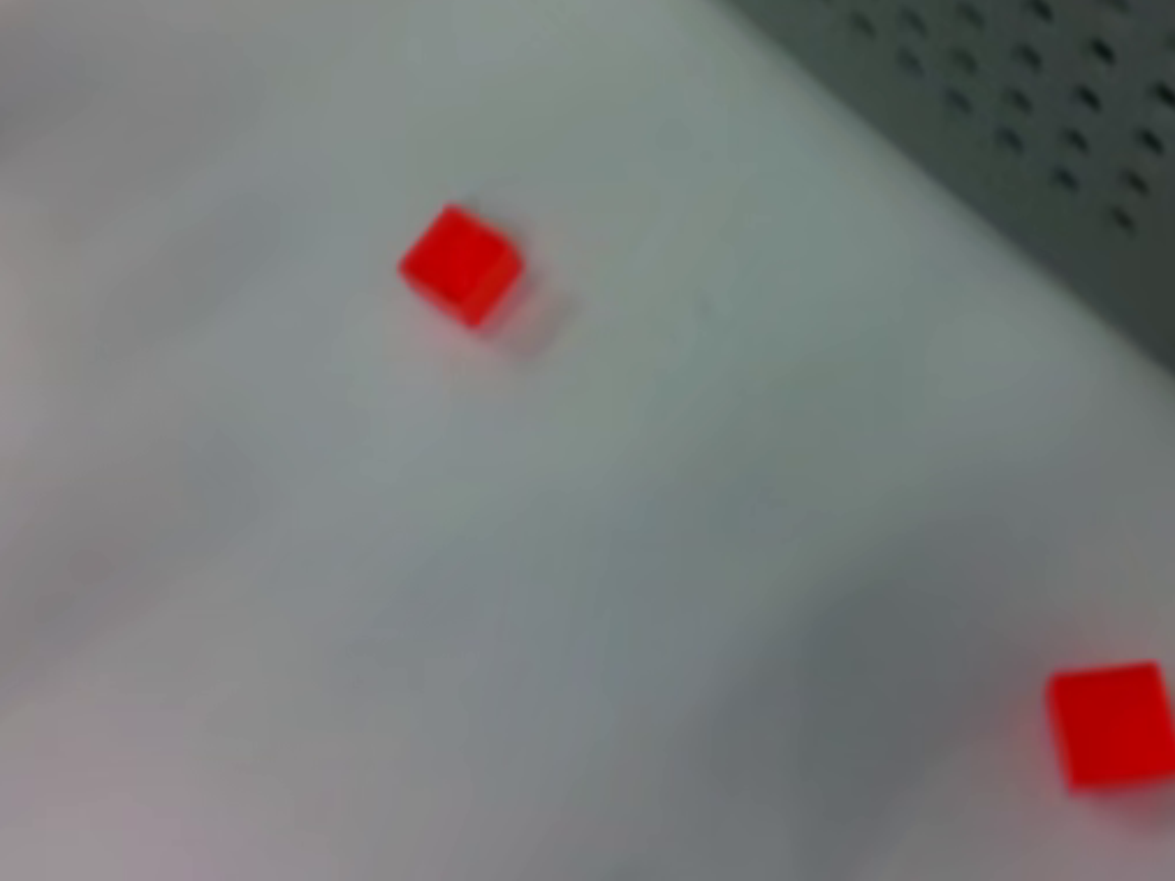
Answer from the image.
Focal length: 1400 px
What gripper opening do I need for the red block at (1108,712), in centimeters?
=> 1.7 cm
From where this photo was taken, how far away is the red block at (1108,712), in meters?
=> 0.203 m
